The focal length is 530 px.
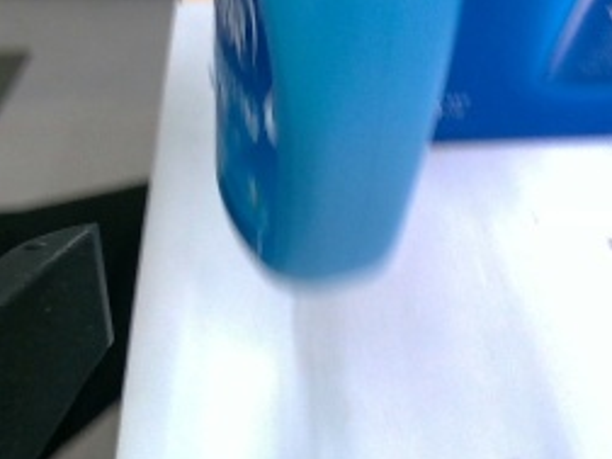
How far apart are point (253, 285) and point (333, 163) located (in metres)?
0.17

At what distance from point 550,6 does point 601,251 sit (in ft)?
0.44

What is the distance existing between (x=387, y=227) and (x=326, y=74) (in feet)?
0.16

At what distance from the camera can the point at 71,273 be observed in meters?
0.08

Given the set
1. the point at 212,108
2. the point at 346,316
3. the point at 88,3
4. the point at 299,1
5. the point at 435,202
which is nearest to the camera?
the point at 299,1

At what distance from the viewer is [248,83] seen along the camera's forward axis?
10.4cm

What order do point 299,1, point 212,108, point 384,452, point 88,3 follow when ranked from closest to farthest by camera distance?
point 299,1
point 384,452
point 212,108
point 88,3

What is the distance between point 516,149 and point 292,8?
29.0 cm

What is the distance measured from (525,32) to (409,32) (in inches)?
8.81

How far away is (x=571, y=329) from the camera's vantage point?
0.26 metres

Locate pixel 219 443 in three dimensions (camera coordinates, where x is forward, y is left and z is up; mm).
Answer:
(221, 36, -88)

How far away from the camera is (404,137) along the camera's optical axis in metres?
0.11

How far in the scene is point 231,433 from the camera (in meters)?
0.22

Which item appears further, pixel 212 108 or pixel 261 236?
pixel 212 108

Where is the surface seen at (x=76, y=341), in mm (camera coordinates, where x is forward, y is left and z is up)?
(83, 36, -17)

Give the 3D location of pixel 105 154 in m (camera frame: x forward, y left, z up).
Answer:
(1.360, 0.516, 0.195)

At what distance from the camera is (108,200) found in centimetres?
47.6

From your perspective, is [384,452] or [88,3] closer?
[384,452]

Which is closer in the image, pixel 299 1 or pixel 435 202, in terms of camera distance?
pixel 299 1

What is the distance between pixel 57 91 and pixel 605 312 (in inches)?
63.13

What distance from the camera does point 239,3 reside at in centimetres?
9.6

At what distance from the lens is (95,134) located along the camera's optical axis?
55.53 inches

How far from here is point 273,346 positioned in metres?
0.25
